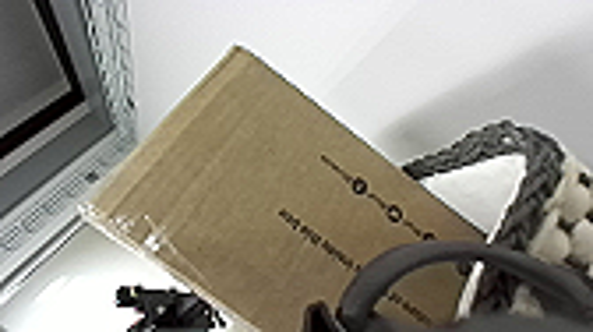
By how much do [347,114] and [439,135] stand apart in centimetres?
11.6

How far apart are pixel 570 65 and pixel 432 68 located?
0.102 meters

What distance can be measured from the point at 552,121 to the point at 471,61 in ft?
0.278

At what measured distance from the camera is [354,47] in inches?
13.36

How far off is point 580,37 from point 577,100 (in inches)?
2.00

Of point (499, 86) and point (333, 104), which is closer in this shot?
point (499, 86)

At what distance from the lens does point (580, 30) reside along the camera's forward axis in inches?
8.55

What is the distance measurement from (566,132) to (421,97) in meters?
0.124

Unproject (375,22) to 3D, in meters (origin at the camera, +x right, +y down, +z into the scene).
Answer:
(0.088, -0.146, 0.309)

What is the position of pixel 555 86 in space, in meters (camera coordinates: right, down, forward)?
(0.216, -0.066, 0.246)

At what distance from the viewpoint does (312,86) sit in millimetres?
415

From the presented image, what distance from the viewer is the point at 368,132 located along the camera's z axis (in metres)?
0.402

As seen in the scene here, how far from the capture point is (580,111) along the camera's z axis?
245mm

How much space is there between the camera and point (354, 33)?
0.329 meters

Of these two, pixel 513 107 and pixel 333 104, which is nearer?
pixel 513 107

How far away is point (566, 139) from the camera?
0.263 meters

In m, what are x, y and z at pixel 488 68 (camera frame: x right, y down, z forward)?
(0.176, -0.088, 0.269)

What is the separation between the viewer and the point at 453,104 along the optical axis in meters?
0.308

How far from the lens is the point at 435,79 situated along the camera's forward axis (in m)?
0.304

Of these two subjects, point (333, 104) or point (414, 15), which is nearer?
point (414, 15)

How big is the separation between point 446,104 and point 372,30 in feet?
0.351
